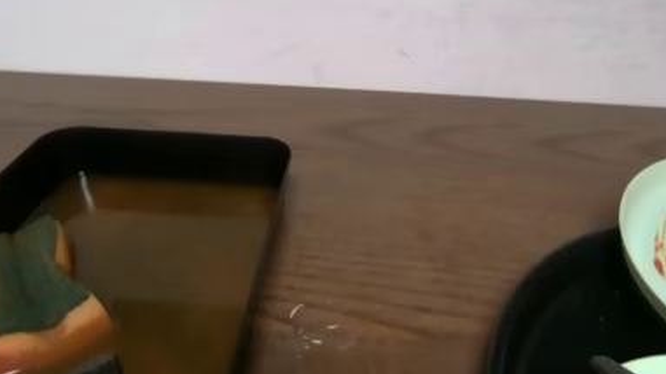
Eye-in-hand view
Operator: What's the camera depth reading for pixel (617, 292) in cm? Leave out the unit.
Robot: 34.5
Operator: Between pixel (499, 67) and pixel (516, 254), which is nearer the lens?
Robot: pixel (516, 254)
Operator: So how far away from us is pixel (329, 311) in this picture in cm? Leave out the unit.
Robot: 33.7
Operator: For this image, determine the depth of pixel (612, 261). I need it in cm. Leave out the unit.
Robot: 36.3
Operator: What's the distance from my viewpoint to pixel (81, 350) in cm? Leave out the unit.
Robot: 30.5
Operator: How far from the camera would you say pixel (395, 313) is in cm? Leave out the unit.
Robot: 33.6
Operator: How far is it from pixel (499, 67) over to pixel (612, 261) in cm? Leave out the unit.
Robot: 28.1
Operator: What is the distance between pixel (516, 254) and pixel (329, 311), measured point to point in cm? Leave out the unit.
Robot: 13.9
